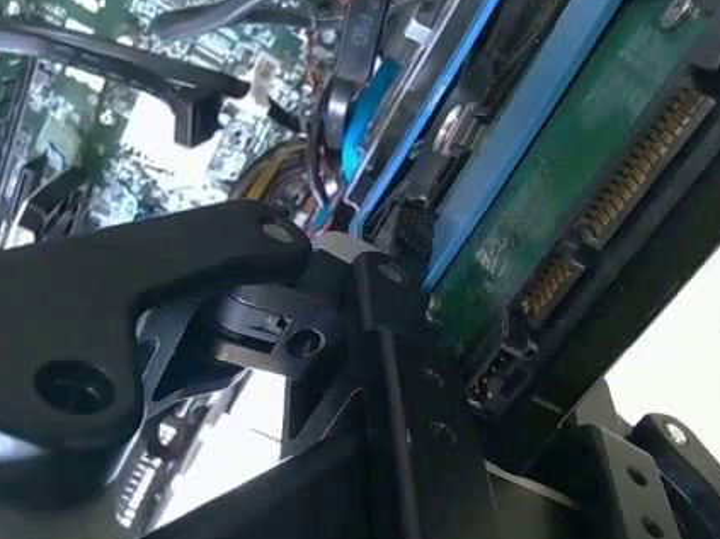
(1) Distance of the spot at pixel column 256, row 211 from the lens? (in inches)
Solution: Depth: 4.4 in.
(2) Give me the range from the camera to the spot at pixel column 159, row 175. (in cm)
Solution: Somewhere near 38.5 cm.
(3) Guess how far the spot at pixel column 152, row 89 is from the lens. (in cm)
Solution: About 19.4 cm from the camera.
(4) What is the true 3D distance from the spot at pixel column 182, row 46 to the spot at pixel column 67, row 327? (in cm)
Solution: That's roughly 30.4 cm.
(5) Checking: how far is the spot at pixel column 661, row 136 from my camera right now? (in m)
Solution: 0.087 m from the camera.
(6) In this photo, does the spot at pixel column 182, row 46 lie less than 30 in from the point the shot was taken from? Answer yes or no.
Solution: Yes
